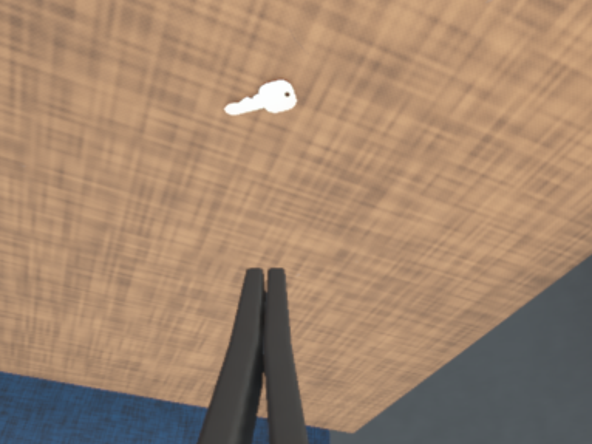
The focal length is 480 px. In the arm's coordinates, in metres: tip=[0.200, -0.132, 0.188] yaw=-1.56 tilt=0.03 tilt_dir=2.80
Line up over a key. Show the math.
Key: pixel (266, 98)
Spot straight below the gripper: (288, 28)
Error right in the image ≈ -0.013 m
Error up in the image ≈ -0.039 m
Image right, in the arm's axes = (cos(yaw), sin(yaw)) = (cos(-1.56), sin(-1.56)) = (0.011, -1.000)
Image up, in the arm's axes = (-sin(yaw), cos(yaw)) = (1.000, 0.011)
Move = error right * image right + error up * image up = -0.013 * (0.011, -1.000) + (-0.039) * (1.000, 0.011) = (-0.039, 0.013) m
New position = tip + move = (0.200, -0.132) + (-0.039, 0.013) = (0.161, -0.119) m
Distance to move = sqrt((-0.039)^2 + 0.013^2) = 0.041 m
Lined up to begin with (within 0.02 m)? 0.041 >= 0.02, so no
